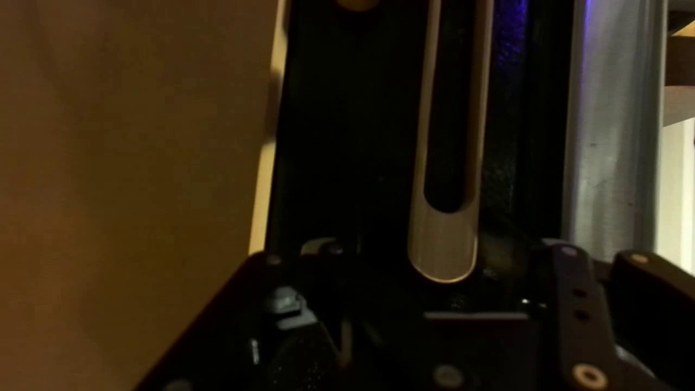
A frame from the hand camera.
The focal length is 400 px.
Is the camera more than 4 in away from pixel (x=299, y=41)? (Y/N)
Y
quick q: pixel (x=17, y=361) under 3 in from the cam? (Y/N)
N
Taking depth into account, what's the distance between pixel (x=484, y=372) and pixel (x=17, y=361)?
about 7.0 in
